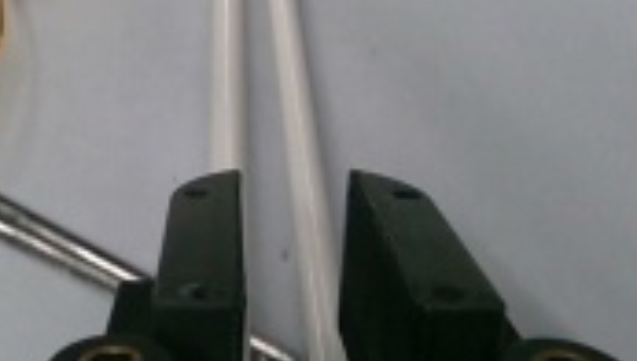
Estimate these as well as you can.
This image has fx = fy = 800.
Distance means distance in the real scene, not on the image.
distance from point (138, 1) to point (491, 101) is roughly 0.073 m
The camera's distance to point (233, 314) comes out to 0.072 m.
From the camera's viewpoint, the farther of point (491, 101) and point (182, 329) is point (491, 101).
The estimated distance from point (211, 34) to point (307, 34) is 0.019 m.
